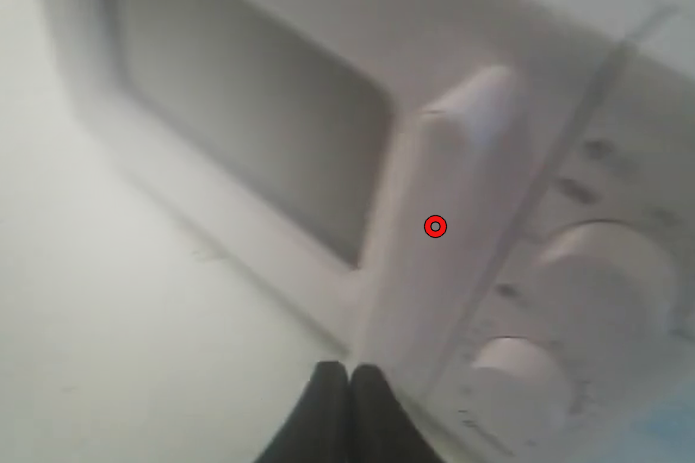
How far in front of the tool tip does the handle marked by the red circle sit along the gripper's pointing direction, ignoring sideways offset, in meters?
0.09
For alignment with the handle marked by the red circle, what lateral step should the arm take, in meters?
0.03 right
